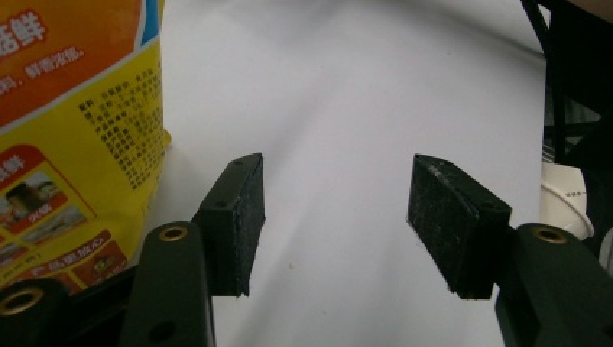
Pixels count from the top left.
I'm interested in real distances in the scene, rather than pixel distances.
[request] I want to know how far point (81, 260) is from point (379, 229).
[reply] Approximately 6.0 inches.
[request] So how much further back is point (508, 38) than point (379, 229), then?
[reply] Approximately 5.7 inches.
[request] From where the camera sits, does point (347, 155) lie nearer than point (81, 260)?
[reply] No.
